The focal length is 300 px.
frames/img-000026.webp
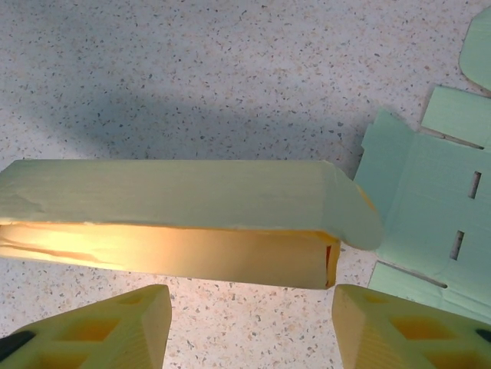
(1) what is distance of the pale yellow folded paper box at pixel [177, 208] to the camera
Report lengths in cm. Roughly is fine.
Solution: Approx. 11 cm.
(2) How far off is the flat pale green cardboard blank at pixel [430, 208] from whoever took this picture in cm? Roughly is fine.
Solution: Approx. 21 cm.
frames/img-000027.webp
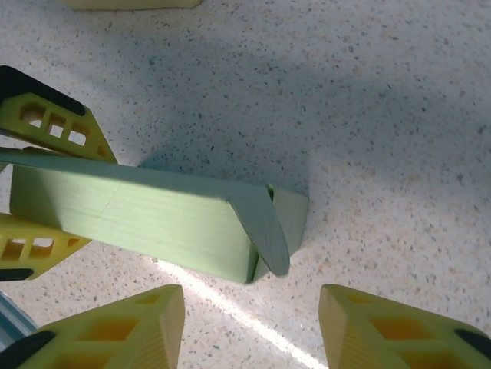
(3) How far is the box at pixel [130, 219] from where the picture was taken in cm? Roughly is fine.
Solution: Approx. 14 cm.
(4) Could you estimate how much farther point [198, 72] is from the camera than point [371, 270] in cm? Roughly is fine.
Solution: Approx. 5 cm.
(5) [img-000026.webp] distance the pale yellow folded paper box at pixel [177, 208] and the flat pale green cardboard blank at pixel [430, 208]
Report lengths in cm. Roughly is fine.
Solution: Approx. 18 cm.
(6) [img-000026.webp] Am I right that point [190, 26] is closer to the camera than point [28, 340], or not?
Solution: No.
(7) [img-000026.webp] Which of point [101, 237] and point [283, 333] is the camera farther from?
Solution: Point [283, 333].
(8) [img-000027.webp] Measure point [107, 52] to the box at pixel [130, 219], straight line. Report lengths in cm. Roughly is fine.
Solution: Approx. 22 cm.
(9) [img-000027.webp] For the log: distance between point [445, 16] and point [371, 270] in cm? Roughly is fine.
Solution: Approx. 17 cm.
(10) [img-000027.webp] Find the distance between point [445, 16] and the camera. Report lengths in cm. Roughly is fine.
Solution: Approx. 19 cm.
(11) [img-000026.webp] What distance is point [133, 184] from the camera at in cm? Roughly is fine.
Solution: Approx. 12 cm.
